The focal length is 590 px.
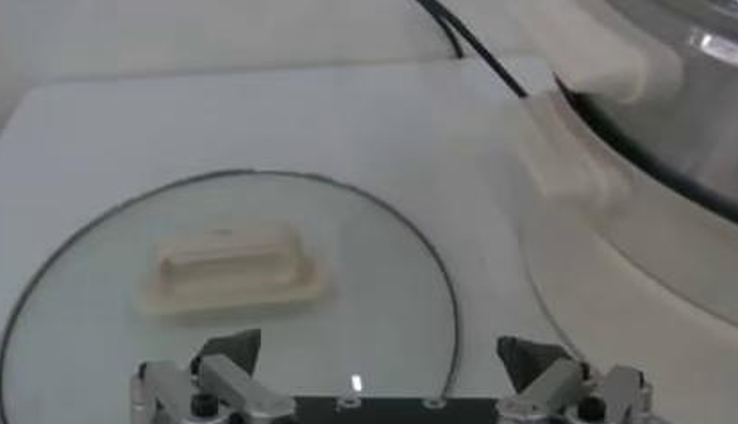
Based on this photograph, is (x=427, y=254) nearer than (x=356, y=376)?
No

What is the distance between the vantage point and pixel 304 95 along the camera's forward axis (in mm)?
561

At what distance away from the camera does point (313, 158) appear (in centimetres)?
49.0

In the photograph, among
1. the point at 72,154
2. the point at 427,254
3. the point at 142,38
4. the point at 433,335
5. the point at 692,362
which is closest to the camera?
the point at 692,362

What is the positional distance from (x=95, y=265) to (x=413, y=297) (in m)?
0.214

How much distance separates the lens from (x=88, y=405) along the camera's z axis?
316 millimetres

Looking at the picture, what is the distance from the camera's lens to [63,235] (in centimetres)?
41.5

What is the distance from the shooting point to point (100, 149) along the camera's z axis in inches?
19.26

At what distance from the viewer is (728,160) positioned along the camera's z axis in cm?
22.6

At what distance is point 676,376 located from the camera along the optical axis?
290 millimetres

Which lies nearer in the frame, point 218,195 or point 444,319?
point 444,319

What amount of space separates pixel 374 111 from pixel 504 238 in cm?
18.5

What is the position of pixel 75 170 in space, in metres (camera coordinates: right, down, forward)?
(-0.239, -0.033, 0.468)

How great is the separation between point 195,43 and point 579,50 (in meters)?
0.434

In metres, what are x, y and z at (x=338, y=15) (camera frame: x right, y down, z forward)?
(-0.031, -0.195, 0.580)

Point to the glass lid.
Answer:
(61, 337)

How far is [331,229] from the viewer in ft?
1.395

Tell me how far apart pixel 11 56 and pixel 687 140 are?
571 millimetres
